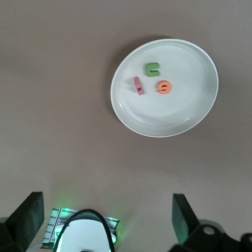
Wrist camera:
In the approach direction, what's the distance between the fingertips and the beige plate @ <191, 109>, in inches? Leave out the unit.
11.3
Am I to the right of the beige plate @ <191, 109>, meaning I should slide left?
No
